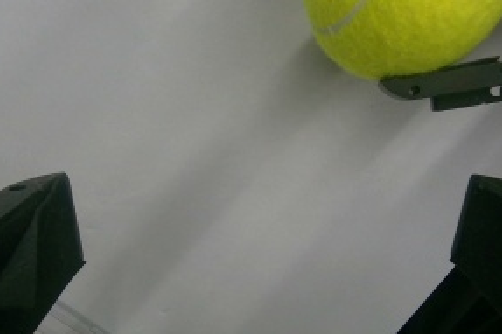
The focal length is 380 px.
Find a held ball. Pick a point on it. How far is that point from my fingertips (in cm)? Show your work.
Where the fingertips would meet: pixel (267, 193), depth ≈ 10.8 cm
Held ball: pixel (404, 30), depth ≈ 11.0 cm
Forward = object depth - fingertip depth = 11.0 - 10.8 = 0.2 cm
Right of the fingertips ≈ 4.1 cm
Down from the fingertips ≈ -4.8 cm
Straight-line distance = sqrt(forward^2 + right^2 + down^2) = sqrt(0.2^2 + 4.1^2 + (-4.8)^2) = 6.3 cm
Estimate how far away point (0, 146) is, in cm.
17.0
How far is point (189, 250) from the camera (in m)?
0.19
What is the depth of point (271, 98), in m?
0.19
